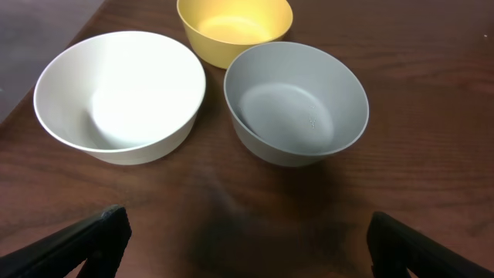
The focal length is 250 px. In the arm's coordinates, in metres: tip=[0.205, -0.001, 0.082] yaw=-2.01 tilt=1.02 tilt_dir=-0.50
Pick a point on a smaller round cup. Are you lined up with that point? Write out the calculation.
Smaller round cup: pixel (296, 96)
Spot straight below the gripper: (231, 263)
Offset right in the picture ≈ 0.060 m
Offset up in the picture ≈ 0.156 m
Picture right, in the arm's axes = (cos(yaw), sin(yaw)) = (cos(-2.01), sin(-2.01)) = (-0.425, -0.905)
Picture up, in the arm's axes = (-sin(yaw), cos(yaw)) = (0.905, -0.425)
Move = offset right × picture right + offset up × picture up = 0.060 × (-0.425, -0.905) + 0.156 × (0.905, -0.425) = (0.116, -0.121) m
Goal = tip + move = (0.205, -0.001) + (0.116, -0.121) = (0.321, -0.122) m
Length of the move = √(0.116² + (-0.121)²) = 0.168 m
Lined up (within 0.02 m)? 0.168 ≥ 0.02, so no
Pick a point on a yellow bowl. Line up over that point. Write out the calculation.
Yellow bowl: pixel (230, 25)
Spot straight below the gripper: (231, 263)
Offset right in the picture ≈ -0.012 m
Offset up in the picture ≈ 0.263 m
Picture right, in the arm's axes = (cos(yaw), sin(yaw)) = (cos(-2.01), sin(-2.01)) = (-0.425, -0.905)
Picture up, in the arm's axes = (-sin(yaw), cos(yaw)) = (0.905, -0.425)
Move = offset right × picture right + offset up × picture up = -0.012 × (-0.425, -0.905) + 0.263 × (0.905, -0.425) = (0.243, -0.101) m
Goal = tip + move = (0.205, -0.001) + (0.243, -0.101) = (0.448, -0.102) m
Length of the move = √(0.243² + (-0.101)²) = 0.263 m
Lined up already (within 0.02 m)? 0.263 ≥ 0.02, so no
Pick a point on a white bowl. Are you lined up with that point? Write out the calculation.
White bowl: pixel (120, 88)
Spot straight below the gripper: (231, 263)
Offset right in the picture ≈ -0.109 m
Offset up in the picture ≈ 0.142 m
Picture right, in the arm's axes = (cos(yaw), sin(yaw)) = (cos(-2.01), sin(-2.01)) = (-0.425, -0.905)
Picture up, in the arm's axes = (-sin(yaw), cos(yaw)) = (0.905, -0.425)
Move = offset right × picture right + offset up × picture up = -0.109 × (-0.425, -0.905) + 0.142 × (0.905, -0.425) = (0.175, 0.038) m
Goal = tip + move = (0.205, -0.001) + (0.175, 0.038) = (0.380, 0.037) m
Length of the move = √(0.175² + 0.038²) = 0.179 m
Lined up (within 0.02 m)? 0.179 ≥ 0.02, so no
